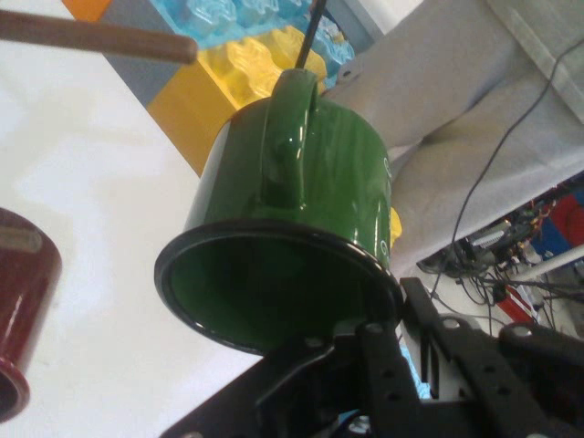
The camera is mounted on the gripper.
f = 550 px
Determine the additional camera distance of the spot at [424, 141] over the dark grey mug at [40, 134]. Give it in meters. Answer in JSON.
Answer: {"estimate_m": null}
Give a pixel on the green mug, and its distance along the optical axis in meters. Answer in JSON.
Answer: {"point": [292, 182], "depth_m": 0.153}
